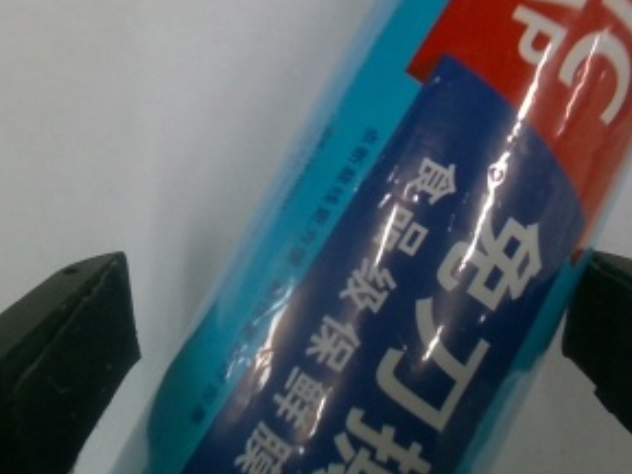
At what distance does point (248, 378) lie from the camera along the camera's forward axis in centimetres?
7.5

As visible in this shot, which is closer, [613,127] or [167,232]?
[613,127]

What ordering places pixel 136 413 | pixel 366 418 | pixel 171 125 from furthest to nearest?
1. pixel 171 125
2. pixel 136 413
3. pixel 366 418

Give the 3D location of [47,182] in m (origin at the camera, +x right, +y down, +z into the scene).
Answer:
(-0.074, -0.015, 0.127)

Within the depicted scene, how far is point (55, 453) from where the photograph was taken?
0.066m

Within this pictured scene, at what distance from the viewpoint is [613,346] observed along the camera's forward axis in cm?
8.1

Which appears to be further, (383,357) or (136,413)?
(136,413)

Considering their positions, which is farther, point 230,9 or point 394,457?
point 230,9

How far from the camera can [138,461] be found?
0.070 m

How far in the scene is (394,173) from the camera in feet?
0.249

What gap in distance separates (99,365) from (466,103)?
0.074m

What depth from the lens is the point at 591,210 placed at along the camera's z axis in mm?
82

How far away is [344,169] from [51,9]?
113 millimetres

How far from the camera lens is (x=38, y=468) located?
6.3 cm

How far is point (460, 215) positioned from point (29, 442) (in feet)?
0.225

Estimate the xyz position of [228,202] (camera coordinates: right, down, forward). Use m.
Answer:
(-0.024, -0.009, 0.127)

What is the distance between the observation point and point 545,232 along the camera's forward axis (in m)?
0.077

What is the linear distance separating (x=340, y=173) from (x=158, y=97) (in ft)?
0.252

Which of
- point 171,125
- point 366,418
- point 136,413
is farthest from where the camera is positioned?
point 171,125

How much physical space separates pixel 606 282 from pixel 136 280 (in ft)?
0.346

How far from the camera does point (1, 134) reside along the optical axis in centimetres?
12.9

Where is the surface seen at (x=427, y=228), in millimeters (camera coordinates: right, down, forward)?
(17, -1, 74)
